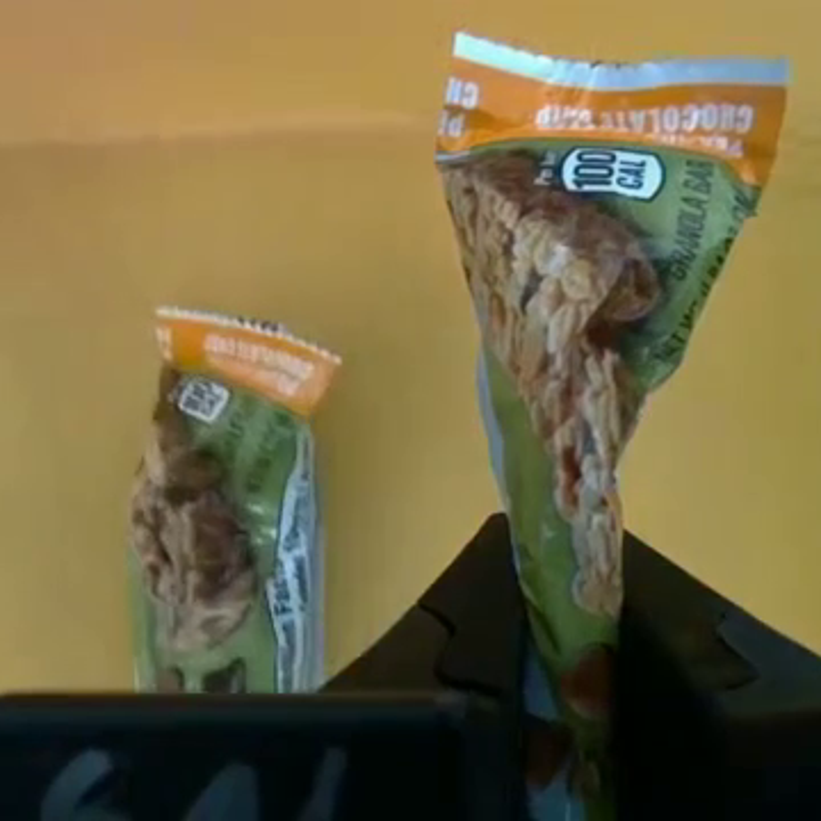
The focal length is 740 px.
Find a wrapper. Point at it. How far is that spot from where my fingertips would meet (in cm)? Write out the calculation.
Where the fingertips would meet: at (544, 540), depth ≈ 10.9 cm
Wrapper: at (224, 493), depth ≈ 13.6 cm
Forward = object depth − fingertip depth = 13.6 − 10.9 = 2.7 cm
Right of the fingertips ≈ -5.6 cm
Down from the fingertips ≈ -0.4 cm
Straight-line distance = √(forward² + right² + down²) = √(2.7² + (-5.6)² + (-0.4)²) = 6.2 cm
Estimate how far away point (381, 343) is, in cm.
16.0
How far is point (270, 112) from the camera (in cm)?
15.0
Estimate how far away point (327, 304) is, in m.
0.16
